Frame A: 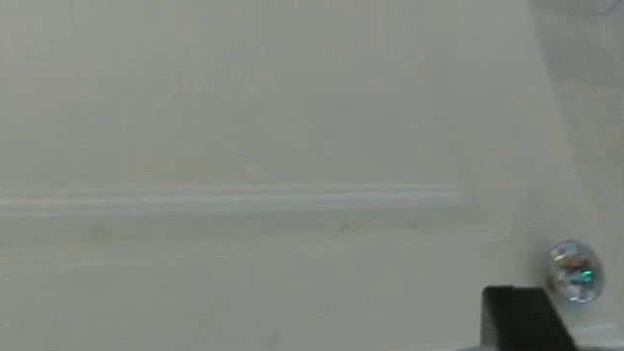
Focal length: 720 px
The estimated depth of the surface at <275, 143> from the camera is 0.310 m.
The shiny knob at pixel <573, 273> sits 0.330 m from the camera.
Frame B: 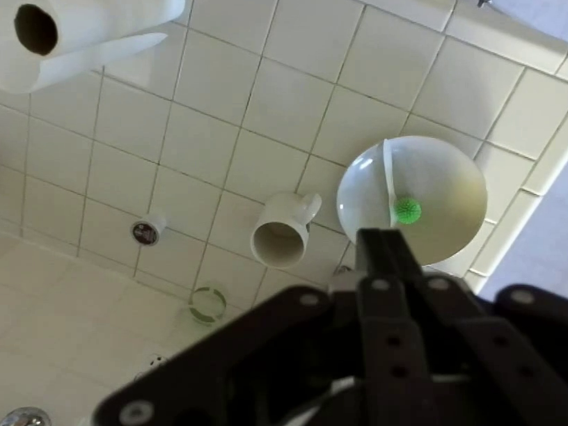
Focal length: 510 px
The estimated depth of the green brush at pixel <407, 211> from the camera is 0.754 m.
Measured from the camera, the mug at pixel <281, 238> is 0.778 m away.
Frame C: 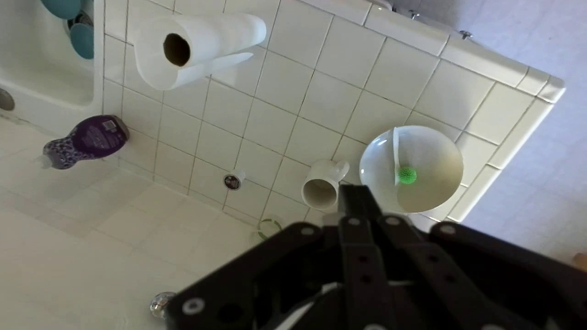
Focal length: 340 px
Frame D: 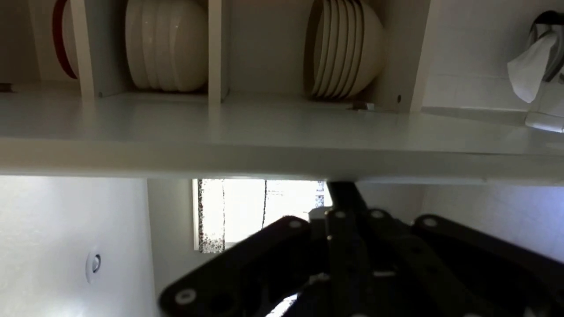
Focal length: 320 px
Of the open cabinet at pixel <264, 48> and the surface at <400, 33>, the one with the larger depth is the open cabinet at pixel <264, 48>.
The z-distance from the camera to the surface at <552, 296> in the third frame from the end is 0.121 m.
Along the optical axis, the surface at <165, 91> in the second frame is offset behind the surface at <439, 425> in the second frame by 0.687 m.
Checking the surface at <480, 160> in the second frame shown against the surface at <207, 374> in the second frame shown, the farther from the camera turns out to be the surface at <480, 160> in the second frame shown.
